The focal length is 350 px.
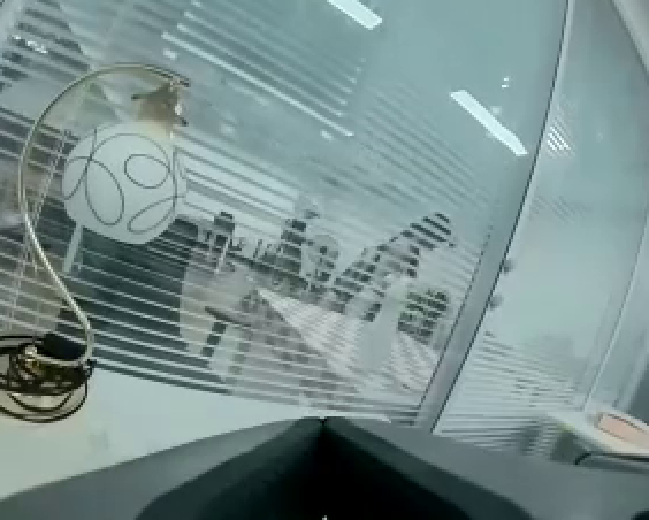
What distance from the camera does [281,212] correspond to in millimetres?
535

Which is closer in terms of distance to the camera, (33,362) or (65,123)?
(33,362)

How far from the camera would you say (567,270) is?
37.33 inches

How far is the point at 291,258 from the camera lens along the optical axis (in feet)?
1.831

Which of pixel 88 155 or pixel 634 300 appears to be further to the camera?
pixel 634 300

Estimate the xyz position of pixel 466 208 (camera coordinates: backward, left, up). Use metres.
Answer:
(-0.707, -0.302, 0.110)

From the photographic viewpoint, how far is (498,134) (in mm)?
709

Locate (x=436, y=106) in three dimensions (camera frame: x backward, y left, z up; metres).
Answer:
(-0.623, -0.217, 0.296)

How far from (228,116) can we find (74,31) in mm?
247

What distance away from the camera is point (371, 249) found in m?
0.625

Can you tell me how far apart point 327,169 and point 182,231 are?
249mm

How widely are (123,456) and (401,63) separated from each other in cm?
71.4

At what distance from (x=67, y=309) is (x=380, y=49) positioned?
0.645 meters

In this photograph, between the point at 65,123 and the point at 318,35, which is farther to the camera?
the point at 318,35

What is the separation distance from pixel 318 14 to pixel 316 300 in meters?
0.479

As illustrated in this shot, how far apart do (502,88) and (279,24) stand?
524mm

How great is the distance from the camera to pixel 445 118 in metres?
0.637

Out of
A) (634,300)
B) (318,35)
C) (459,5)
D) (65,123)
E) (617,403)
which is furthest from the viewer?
(617,403)

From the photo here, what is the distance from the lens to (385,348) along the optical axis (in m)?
0.689

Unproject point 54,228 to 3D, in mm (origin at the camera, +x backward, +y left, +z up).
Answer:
(-388, 356, 40)

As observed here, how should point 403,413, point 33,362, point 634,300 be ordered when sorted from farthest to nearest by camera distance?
point 634,300 > point 403,413 > point 33,362

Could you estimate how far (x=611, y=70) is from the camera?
0.934 m

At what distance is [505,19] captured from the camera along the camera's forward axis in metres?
0.664
